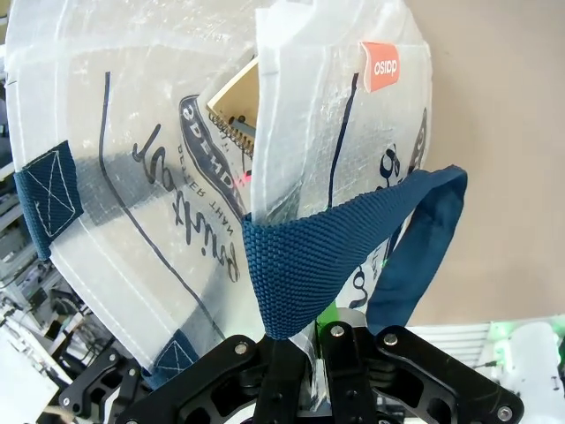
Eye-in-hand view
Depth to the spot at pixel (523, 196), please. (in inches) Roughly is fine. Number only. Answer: 12
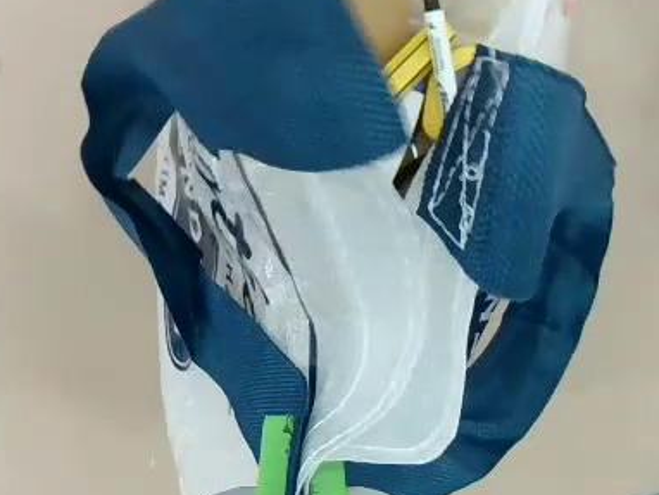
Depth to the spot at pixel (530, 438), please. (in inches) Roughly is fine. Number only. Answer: 17
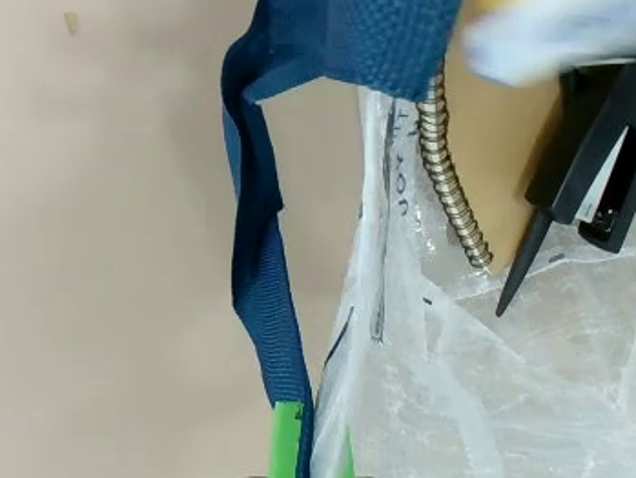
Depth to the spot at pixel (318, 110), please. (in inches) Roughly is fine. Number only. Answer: 14
